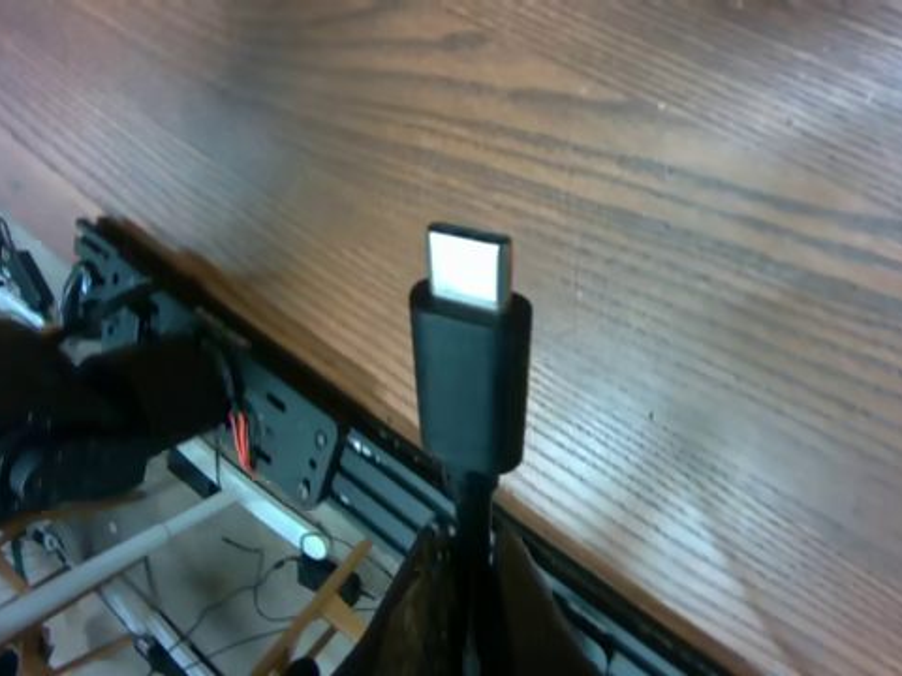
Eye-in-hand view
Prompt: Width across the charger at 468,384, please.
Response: 0.6 inches

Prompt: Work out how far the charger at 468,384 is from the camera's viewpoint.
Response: 3.1 inches

